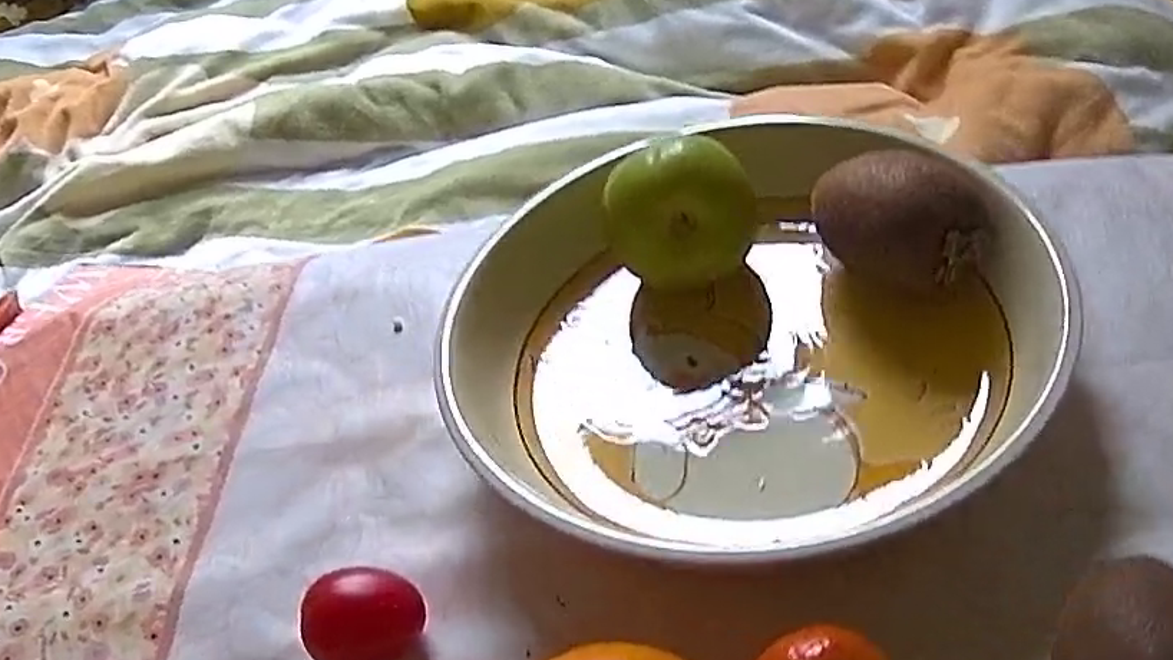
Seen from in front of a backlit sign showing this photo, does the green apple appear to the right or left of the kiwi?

Left.

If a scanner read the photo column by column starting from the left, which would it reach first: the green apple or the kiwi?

The green apple.

